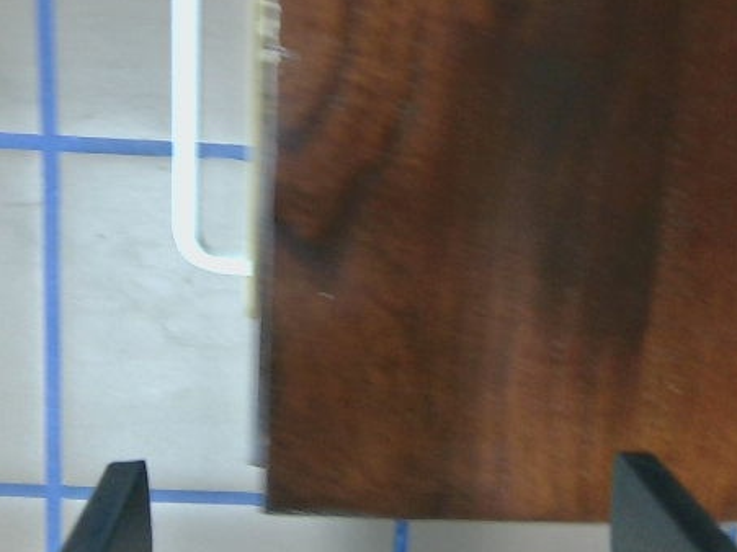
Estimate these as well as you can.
Side offset from my fingertips to the white handle? Answer: 9.7 cm left
Given the gripper's current pointing direction, how far ahead of the fingertips is the white handle? Answer: 32.6 cm
